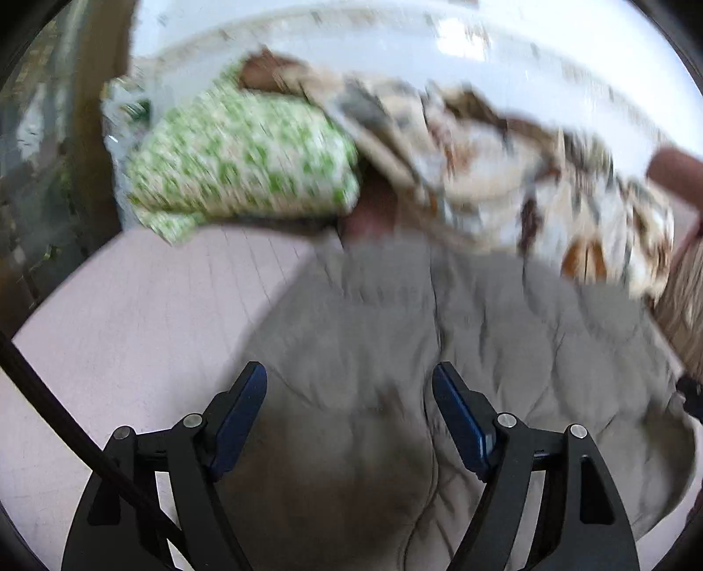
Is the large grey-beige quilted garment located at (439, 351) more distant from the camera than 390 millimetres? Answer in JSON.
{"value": false}
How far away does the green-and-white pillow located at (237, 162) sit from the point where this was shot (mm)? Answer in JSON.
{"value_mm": 348}
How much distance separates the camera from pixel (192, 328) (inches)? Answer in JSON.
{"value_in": 11.2}
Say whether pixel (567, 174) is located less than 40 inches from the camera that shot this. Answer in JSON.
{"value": true}
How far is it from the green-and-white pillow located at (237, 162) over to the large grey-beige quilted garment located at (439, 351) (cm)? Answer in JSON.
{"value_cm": 37.3}
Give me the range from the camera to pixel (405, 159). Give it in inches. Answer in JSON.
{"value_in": 14.0}
